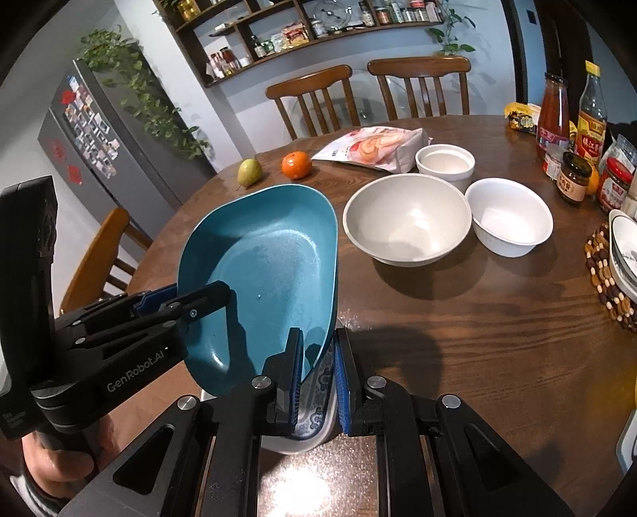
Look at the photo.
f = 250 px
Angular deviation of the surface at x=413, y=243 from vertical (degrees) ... 83 degrees
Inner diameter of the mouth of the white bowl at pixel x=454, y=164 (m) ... 0.078 meters
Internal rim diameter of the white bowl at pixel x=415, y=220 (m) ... 0.132 meters
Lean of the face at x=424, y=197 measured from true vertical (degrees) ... 34 degrees
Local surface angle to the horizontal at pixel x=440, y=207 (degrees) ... 56 degrees
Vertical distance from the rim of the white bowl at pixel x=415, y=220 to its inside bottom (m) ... 0.051 meters
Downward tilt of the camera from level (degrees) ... 46 degrees
